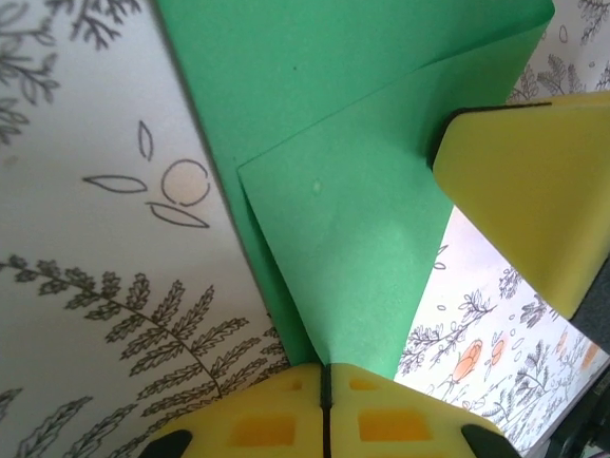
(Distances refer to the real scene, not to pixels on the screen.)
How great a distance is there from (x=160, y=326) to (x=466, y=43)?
8.6 centimetres

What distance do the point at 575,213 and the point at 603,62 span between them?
4.59 inches

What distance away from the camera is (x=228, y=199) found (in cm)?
6.7

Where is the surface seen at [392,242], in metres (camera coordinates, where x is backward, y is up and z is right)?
(-0.096, -0.003, 0.020)

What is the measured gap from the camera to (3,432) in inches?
2.27

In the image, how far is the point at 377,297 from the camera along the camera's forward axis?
0.099 m

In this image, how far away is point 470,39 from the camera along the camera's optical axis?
0.090m

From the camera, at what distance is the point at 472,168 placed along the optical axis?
80mm

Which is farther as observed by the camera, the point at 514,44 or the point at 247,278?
the point at 514,44

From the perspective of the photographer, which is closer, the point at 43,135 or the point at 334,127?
the point at 43,135

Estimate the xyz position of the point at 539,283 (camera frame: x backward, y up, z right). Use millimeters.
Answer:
(-68, -9, 40)

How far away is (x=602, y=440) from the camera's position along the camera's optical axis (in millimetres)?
369

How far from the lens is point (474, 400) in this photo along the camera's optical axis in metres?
0.176

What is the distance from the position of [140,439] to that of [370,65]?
0.079 m

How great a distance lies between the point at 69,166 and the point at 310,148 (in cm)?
3.8

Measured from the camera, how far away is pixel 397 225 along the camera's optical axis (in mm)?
95

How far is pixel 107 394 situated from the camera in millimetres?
65

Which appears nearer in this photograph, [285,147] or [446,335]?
[285,147]

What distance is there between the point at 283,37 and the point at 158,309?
0.154ft

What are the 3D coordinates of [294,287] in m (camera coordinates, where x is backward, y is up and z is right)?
(-0.082, -0.012, -0.002)

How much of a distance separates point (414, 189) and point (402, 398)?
46 millimetres

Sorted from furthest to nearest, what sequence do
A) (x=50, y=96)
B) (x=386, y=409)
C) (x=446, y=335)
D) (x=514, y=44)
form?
(x=446, y=335), (x=514, y=44), (x=386, y=409), (x=50, y=96)

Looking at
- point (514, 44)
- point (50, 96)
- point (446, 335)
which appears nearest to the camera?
point (50, 96)
